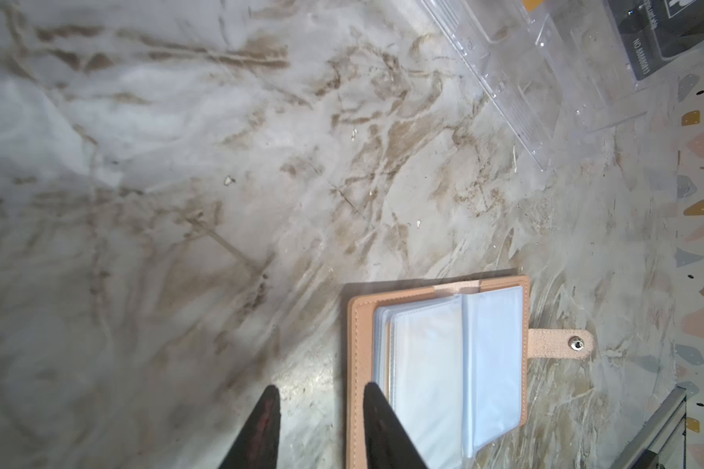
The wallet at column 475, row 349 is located 11.6 cm from the end effector's fingertips.
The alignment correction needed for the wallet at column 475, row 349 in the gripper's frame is 9.4 cm to the right and 3.8 cm down.
